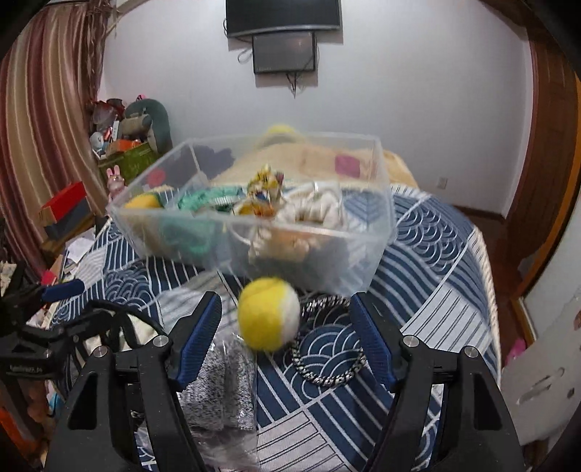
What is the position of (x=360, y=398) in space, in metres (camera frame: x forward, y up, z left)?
(0.116, -0.104, -0.051)

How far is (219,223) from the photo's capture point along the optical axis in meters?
0.143

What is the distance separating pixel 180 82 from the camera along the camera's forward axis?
1.249m

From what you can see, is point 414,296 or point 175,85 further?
point 175,85

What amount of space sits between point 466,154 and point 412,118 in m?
0.560

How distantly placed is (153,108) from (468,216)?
2.760 m

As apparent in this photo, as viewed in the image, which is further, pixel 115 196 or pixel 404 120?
pixel 404 120

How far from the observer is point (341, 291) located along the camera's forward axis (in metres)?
0.166

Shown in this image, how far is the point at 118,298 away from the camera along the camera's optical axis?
19.3 centimetres

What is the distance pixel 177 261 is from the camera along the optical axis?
0.215 metres

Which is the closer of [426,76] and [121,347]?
[121,347]

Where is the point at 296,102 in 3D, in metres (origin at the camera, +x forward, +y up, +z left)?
(1.291, 0.927, -0.086)

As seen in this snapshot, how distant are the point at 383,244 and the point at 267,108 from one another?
154.0cm

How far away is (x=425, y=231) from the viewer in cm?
19.0

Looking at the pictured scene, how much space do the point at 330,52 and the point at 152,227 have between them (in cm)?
151.9

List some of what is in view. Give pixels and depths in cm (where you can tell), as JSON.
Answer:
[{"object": "yellow printed scrunchie", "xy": [263, 194], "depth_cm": 17.8}, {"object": "yellow sponge", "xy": [143, 200], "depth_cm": 18.9}, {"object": "clear bag", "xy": [222, 385]}, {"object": "clear plastic bin", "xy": [378, 232]}]

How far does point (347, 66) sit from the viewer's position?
107.1 centimetres

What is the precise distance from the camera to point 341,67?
1.083 m
